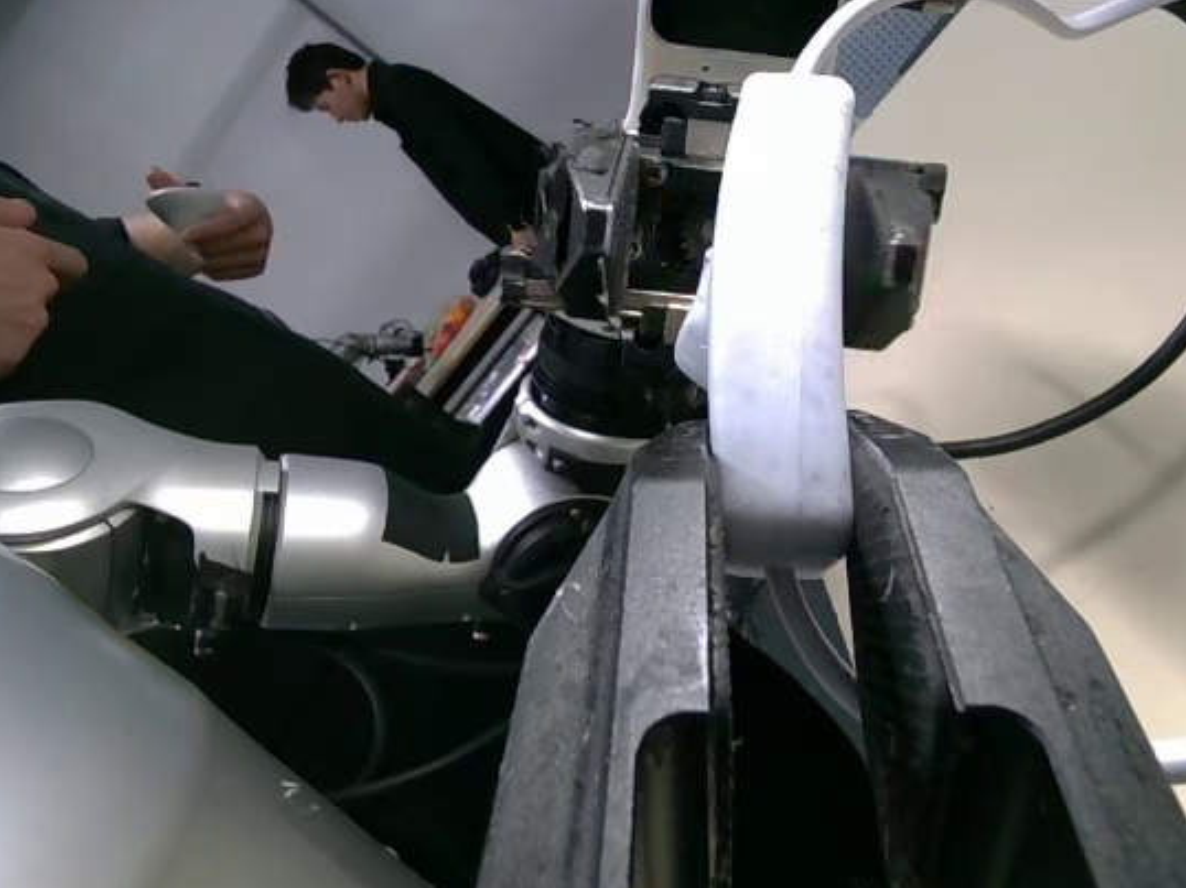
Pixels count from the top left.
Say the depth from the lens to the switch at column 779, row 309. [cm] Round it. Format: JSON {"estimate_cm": 9}
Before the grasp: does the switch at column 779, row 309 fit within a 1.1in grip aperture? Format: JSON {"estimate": true}
